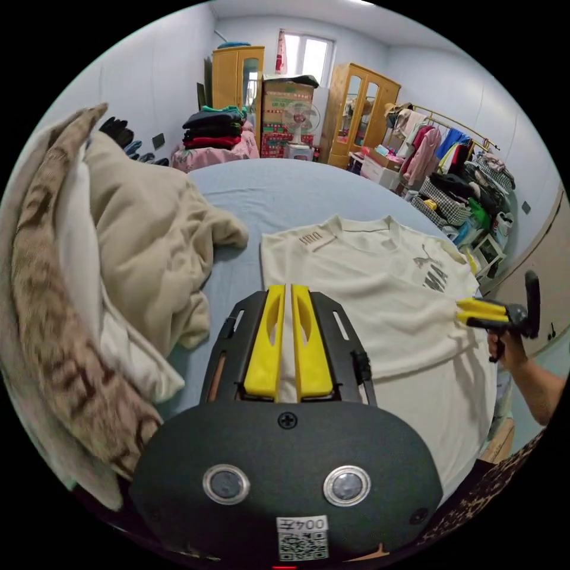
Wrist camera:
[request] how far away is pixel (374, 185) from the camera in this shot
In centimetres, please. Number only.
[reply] 57.5
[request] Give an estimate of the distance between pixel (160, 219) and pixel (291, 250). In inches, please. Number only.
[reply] 9.3
